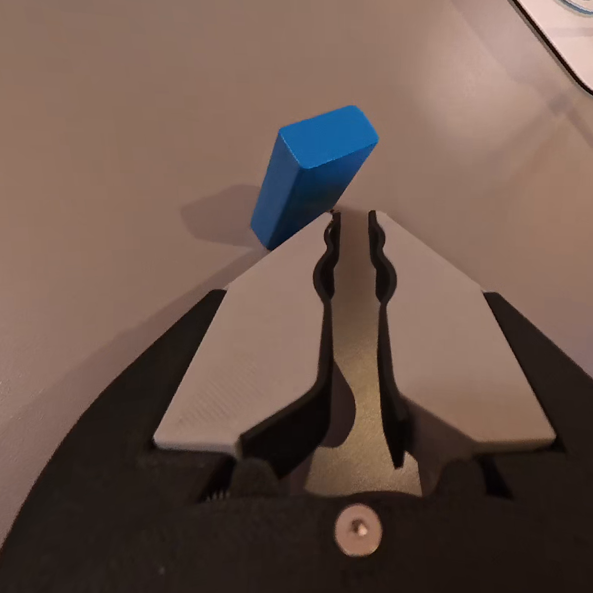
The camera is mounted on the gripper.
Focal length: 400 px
Which of the two, pixel (140, 204) or pixel (160, 573), is further from the camera?
=> pixel (140, 204)
i need the depth for pixel (434, 70)
=> roughly 9 inches
Tell me the distance from the camera to pixel (173, 445).
=> roughly 3 inches
Which one is farther, camera-wise: pixel (162, 370) or pixel (116, 324)?
=> pixel (116, 324)
